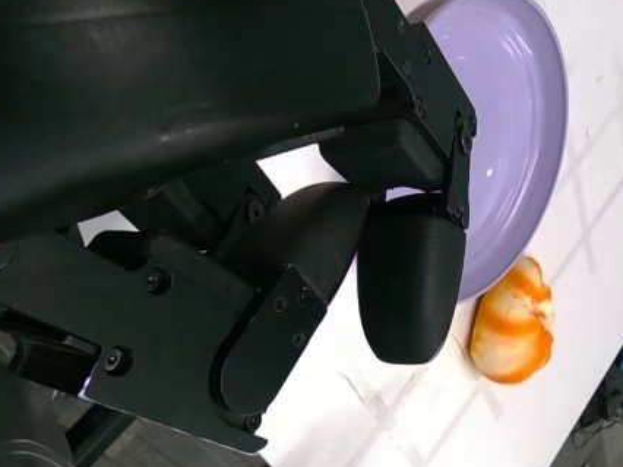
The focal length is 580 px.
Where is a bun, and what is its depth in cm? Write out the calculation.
Location: (514, 327)
Edge pixels: (510, 268), (510, 384)
Size in pixels = 384 - 268 = 116 px
Actual size ≈ 9.7 cm
Depth = focal length · actual size / size in pixels = 580 · 9.7 / 116 = 48.5 cm
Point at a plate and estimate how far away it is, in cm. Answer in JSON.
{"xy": [514, 104], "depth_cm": 42.1}
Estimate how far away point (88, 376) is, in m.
0.079
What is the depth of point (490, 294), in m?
0.471
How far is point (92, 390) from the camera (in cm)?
7.9
